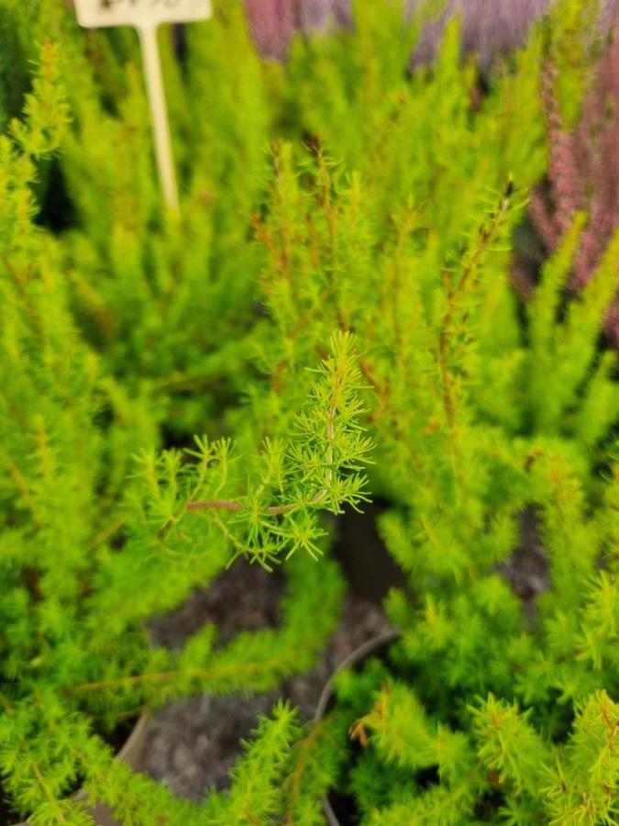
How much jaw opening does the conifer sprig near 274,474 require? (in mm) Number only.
33
